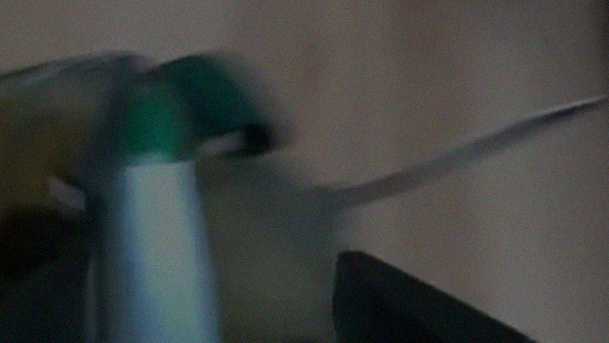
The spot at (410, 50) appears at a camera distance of 0.41 m.
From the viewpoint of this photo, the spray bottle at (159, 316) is 0.13 m away.
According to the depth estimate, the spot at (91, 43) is 0.33 m from the camera.
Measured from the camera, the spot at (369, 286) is 0.10 m away.
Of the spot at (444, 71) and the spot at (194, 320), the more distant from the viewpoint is the spot at (444, 71).
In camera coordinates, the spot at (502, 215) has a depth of 0.39 m.
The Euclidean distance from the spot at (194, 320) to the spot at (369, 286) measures 0.05 m.
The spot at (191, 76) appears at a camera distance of 0.17 m.
